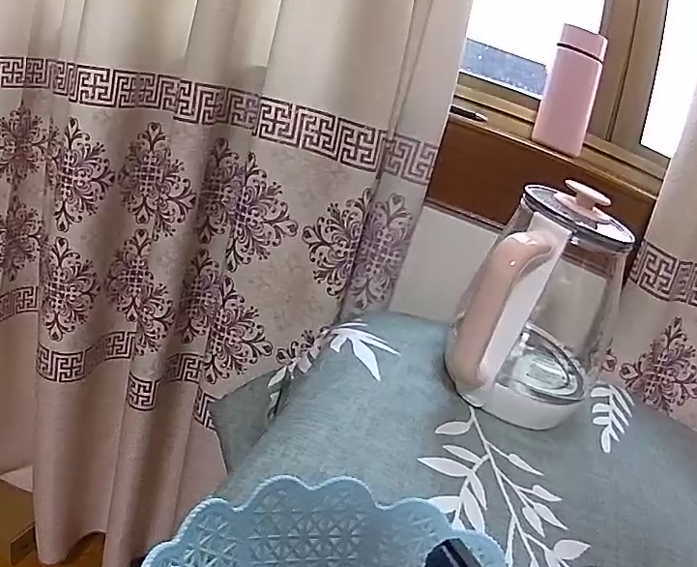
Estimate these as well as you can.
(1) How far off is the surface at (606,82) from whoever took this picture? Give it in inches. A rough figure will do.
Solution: About 31 in from the camera.
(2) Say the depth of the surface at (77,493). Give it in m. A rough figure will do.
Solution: That's 0.89 m.
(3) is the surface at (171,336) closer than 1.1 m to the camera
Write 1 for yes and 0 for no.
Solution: 1
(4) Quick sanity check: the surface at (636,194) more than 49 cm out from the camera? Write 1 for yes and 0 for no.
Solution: 1
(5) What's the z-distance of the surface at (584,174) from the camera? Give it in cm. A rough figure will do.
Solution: Its depth is about 69 cm.
